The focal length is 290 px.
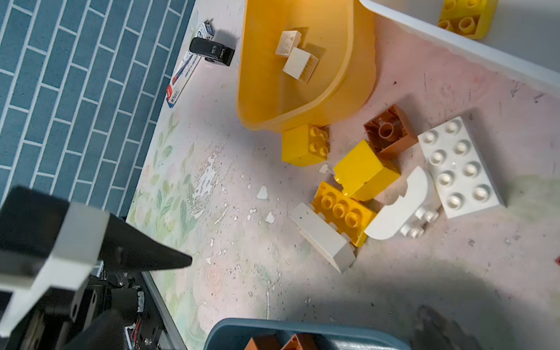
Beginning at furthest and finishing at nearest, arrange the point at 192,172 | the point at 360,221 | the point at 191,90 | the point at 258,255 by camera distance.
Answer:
1. the point at 191,90
2. the point at 192,172
3. the point at 258,255
4. the point at 360,221

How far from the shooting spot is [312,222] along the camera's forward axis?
0.934ft

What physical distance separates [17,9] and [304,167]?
68.1 centimetres

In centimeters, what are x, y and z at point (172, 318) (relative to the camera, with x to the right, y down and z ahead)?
(-18.0, 22.1, 49.6)

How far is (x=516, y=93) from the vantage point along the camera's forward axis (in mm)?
217

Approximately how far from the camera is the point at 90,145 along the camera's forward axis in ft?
2.33

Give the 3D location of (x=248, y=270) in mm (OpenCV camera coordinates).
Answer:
(-41, 113, 382)

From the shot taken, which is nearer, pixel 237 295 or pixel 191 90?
pixel 237 295

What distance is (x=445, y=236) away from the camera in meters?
0.23

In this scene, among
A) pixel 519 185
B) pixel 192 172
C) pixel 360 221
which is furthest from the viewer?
pixel 192 172

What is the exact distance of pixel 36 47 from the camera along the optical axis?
0.59 m

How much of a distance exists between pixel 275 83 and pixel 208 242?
9.70 inches

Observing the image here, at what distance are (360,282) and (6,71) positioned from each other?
30.20 inches

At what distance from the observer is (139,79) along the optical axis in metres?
0.74

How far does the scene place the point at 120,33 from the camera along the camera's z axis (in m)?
0.68

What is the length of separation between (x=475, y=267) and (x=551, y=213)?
0.06 meters

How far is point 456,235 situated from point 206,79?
500mm

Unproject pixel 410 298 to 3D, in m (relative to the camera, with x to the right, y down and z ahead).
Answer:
(0.100, 0.088, 0.243)

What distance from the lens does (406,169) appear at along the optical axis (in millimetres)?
262

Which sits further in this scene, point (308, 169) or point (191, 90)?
point (191, 90)

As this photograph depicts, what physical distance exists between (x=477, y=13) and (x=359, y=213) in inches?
6.74

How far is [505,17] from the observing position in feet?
0.74

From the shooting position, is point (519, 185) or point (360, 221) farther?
point (360, 221)
